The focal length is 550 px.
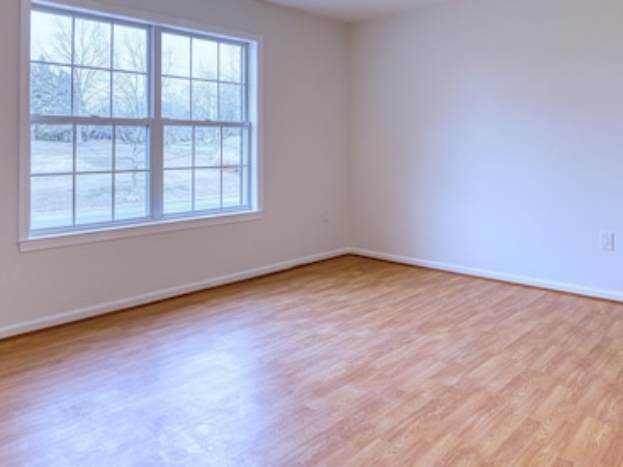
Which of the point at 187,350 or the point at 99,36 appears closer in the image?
the point at 187,350

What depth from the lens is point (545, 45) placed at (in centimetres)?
446

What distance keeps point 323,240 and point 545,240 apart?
2268mm

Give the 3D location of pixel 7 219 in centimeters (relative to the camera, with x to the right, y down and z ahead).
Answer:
(-191, -9, 357)

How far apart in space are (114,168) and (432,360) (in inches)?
105

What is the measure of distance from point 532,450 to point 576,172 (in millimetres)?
2905

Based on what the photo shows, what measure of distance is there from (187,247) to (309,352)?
1761 mm

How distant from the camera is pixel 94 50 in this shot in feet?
13.0

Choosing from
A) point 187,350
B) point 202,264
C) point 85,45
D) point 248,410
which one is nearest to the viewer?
point 248,410

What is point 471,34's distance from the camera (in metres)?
4.93

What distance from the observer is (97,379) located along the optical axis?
292 centimetres

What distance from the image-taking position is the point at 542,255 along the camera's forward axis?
15.2 feet

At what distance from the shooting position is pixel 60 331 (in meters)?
3.69

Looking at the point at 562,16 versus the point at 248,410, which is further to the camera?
the point at 562,16

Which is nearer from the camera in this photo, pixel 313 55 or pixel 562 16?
pixel 562 16

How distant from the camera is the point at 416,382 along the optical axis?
9.22 feet

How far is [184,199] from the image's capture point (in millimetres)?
4628

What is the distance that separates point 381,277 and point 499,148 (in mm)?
1588

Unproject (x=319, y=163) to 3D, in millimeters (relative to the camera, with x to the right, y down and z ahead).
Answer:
(96, -725, 5718)

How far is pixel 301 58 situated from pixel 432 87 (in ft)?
4.29

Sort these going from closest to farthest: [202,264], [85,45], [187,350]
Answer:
[187,350] → [85,45] → [202,264]

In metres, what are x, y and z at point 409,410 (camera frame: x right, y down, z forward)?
(0.46, 0.82, 2.51)

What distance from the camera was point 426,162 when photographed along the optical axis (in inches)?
212
